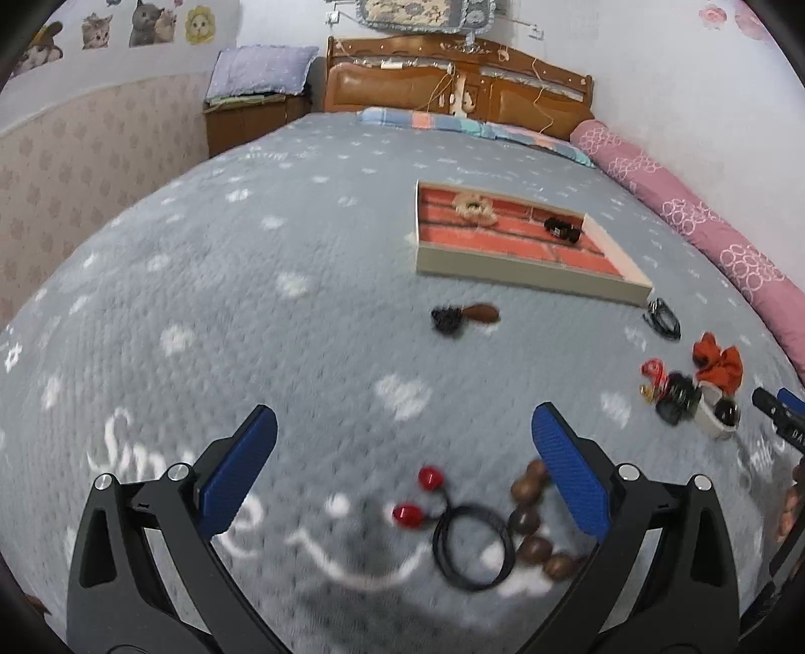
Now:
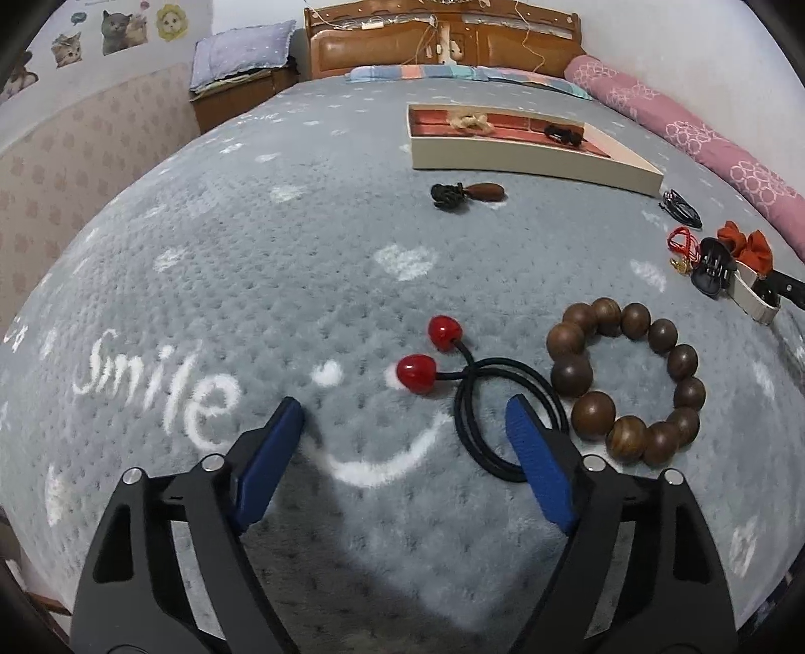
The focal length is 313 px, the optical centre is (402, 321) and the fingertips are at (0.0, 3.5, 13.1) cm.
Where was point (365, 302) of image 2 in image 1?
[366, 441]
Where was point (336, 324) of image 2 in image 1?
[342, 461]
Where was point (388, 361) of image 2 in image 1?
[384, 499]
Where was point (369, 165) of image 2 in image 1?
[373, 260]
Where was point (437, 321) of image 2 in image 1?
[425, 471]
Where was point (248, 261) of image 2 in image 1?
[257, 369]
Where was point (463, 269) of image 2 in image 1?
[451, 409]
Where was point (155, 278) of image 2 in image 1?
[163, 360]
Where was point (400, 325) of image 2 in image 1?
[395, 467]
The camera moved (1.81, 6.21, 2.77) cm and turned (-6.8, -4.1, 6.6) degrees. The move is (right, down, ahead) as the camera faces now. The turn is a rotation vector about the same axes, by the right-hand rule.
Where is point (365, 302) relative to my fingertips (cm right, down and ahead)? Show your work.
Same point in image 1: (366, 441)
Lens distortion: too large to triangulate
Depth ≈ 16.3 cm
Right of the camera = (x − centre x) × depth / focal length = (365 − 402) × 16.3 / 313 = -1.9 cm
Down from the camera = (y − centre y) × depth / focal length = (302 − 321) × 16.3 / 313 = -1.0 cm
From the fingertips = (right, down, depth) − fingertips = (-1.9, -1.0, 16.3) − (0.0, 3.5, 13.1) = (-1.9, -4.5, 3.2) cm
Between the fingers? no
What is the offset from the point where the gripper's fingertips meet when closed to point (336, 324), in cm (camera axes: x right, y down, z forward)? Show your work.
Same point in image 1: (342, 461)
Lens distortion: too large to triangulate
Depth ≈ 15.0 cm
Right of the camera = (x − centre x) × depth / focal length = (336 − 402) × 15.0 / 313 = -3.2 cm
Down from the camera = (y − centre y) × depth / focal length = (324 − 321) × 15.0 / 313 = 0.1 cm
From the fingertips = (right, down, depth) − fingertips = (-3.2, 0.1, 15.0) − (0.0, 3.5, 13.1) = (-3.2, -3.4, 1.9) cm
Between the fingers? no
